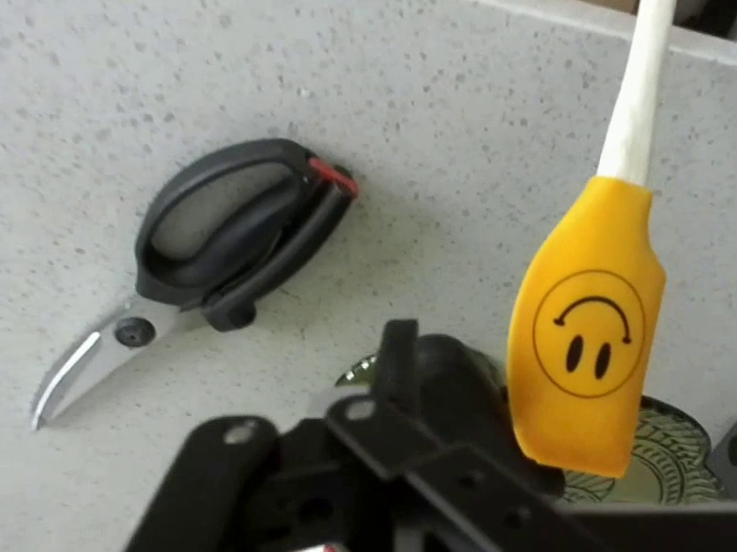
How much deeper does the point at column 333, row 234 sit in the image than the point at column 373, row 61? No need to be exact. Approximately 58 mm
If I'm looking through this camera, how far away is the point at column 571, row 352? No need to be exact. Approximately 250 mm
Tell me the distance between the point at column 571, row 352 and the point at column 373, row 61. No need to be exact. Approximately 147 mm
